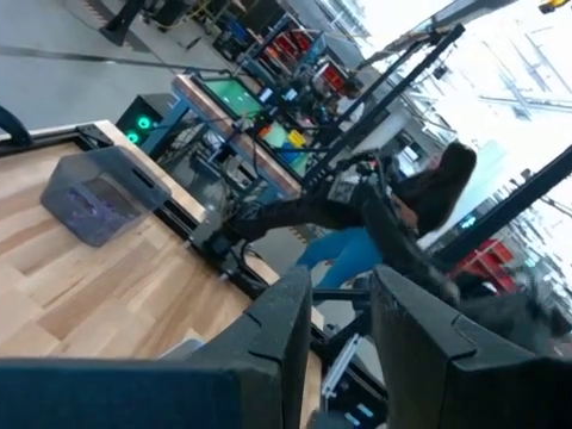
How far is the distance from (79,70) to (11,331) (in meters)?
3.05

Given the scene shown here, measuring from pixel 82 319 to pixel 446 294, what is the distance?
472 millimetres

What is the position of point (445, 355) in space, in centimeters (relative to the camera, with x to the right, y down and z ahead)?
(2.6, 2.3, 6.1)

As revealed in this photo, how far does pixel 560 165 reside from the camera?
0.70 meters

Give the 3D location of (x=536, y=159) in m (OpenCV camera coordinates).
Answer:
(3.039, -0.672, 4.482)

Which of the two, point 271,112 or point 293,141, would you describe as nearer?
point 271,112

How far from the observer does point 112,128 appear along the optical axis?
37.46 inches

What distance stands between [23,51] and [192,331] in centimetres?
280.1

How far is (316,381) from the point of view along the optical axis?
0.83 meters

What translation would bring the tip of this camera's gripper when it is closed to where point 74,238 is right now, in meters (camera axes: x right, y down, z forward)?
(-0.353, 0.019, 0.524)

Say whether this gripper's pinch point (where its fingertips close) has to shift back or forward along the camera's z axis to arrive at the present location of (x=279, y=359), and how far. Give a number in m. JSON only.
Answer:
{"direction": "back", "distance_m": 0.050}

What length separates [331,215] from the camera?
23.45 inches

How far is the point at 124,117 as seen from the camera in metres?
2.25

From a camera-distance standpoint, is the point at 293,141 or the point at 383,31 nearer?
the point at 293,141

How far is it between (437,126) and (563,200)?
168.1cm

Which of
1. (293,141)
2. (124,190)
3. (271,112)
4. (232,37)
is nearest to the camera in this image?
(124,190)

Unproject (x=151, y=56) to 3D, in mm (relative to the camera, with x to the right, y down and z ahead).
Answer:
(-1492, -1765, 4403)

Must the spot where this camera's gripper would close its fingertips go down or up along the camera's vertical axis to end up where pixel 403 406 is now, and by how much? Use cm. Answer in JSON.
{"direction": "down", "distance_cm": 2.1}

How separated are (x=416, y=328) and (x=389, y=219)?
43.3 cm

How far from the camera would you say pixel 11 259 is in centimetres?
52.9

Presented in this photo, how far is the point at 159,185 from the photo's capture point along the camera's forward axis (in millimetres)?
808

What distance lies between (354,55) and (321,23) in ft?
1.89

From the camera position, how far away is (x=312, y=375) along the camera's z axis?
836 millimetres

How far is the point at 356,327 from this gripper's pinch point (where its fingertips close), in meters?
0.82

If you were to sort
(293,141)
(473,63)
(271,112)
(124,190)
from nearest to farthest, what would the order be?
(124,190) < (271,112) < (293,141) < (473,63)

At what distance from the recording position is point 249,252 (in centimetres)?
101.6

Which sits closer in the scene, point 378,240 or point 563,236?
point 378,240
